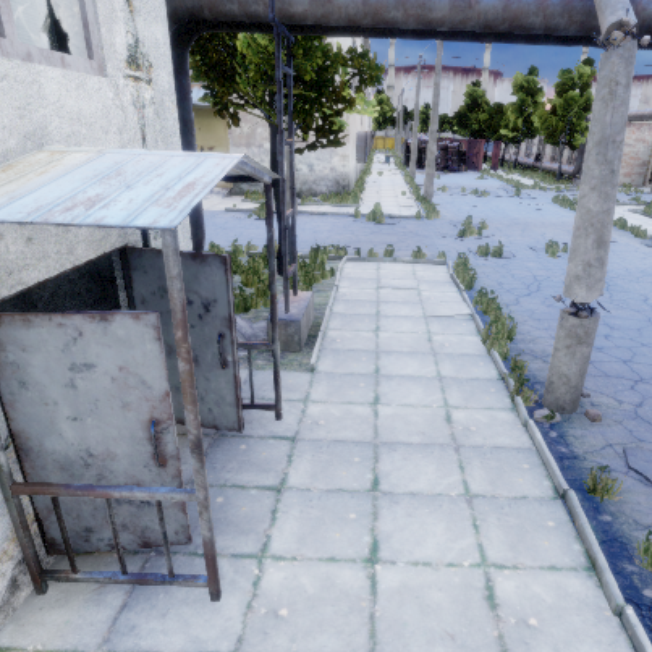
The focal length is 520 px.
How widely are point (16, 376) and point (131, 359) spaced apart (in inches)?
31.7

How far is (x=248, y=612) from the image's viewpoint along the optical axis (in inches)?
157

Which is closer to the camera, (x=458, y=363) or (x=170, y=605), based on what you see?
(x=170, y=605)

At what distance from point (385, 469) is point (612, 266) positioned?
1335 centimetres

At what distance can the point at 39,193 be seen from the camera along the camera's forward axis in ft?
11.3

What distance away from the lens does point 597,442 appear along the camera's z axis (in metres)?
6.24

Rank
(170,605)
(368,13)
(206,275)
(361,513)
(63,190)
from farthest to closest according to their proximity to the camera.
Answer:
(368,13) > (206,275) > (361,513) > (170,605) > (63,190)

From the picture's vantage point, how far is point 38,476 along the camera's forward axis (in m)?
4.23

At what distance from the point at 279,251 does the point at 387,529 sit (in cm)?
1001

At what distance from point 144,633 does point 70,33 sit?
6.92m

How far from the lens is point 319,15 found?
7.55 m

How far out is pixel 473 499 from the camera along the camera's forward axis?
5.24 meters

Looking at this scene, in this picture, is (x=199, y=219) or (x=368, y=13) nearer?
(x=368, y=13)

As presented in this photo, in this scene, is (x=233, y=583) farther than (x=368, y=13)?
No

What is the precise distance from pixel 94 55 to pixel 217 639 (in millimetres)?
5347

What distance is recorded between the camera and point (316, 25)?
8.42 metres

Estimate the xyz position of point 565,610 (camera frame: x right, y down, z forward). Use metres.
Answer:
(1.97, 2.34, 3.87)

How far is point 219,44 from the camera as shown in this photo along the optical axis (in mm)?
12699

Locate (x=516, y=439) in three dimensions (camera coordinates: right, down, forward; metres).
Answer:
(2.46, 1.47, 6.34)

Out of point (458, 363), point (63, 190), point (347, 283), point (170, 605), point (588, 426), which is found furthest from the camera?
point (347, 283)

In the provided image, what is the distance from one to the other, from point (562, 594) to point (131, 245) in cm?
559

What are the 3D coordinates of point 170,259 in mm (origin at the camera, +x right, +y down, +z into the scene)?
(-888, -365, 3169)

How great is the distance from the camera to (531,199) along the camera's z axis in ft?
107
